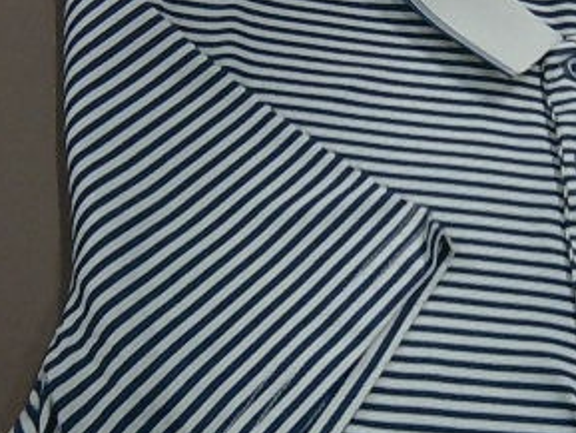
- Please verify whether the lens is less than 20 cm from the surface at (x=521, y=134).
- no
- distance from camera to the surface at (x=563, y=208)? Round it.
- 36 cm
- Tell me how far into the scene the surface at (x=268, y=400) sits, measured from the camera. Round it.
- 32 cm
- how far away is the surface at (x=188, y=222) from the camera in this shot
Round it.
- 34 cm
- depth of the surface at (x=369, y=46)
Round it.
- 39 cm
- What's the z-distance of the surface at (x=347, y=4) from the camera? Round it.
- 39 cm
